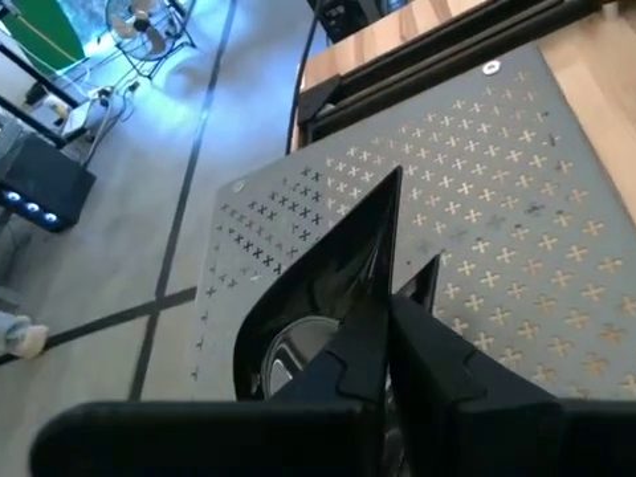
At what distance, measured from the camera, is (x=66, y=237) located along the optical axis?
3.076 meters

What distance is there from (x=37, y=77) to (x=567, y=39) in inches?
173.50

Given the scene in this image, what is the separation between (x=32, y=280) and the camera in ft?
9.886

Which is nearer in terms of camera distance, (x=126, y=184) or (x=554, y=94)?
(x=554, y=94)

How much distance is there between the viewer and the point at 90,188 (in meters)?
3.302

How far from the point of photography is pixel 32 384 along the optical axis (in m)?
2.307

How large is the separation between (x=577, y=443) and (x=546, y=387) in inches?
4.46

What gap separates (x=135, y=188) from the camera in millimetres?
2877

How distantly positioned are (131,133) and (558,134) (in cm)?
368.6

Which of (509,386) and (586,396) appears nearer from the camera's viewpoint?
(509,386)

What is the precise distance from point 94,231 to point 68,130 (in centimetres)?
140.5

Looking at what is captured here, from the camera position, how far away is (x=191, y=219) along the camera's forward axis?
230.0 centimetres

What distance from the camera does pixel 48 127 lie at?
3.719 metres

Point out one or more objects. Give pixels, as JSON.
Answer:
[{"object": "glossy black mini plate", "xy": [346, 265]}]

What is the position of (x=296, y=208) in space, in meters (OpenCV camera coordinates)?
(-0.012, -0.017, 0.245)

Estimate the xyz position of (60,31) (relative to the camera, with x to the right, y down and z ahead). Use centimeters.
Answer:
(-224.4, -181.2, 390.6)

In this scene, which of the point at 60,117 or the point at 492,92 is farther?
the point at 60,117

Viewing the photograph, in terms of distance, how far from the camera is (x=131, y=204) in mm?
2783
